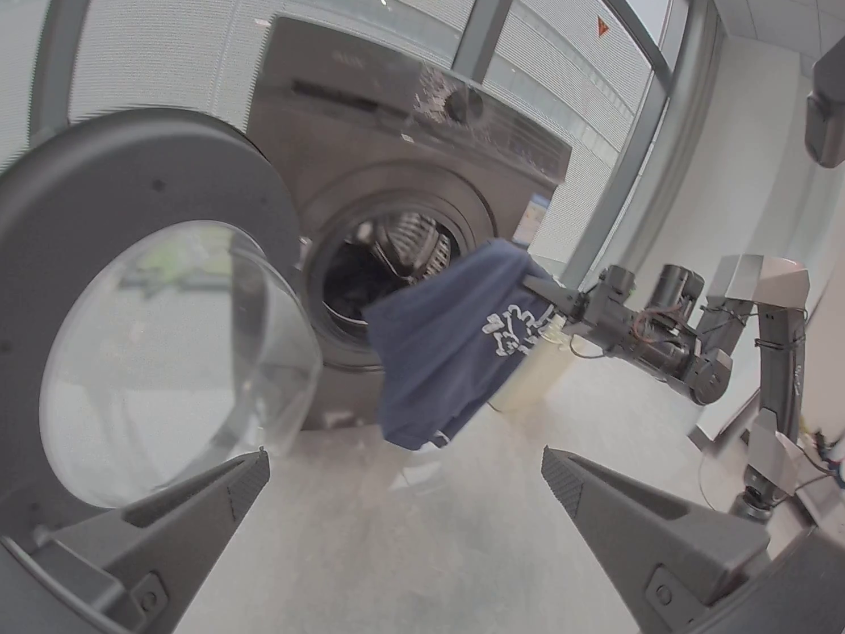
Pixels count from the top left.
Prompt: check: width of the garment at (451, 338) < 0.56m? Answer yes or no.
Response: yes

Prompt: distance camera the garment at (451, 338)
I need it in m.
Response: 0.356

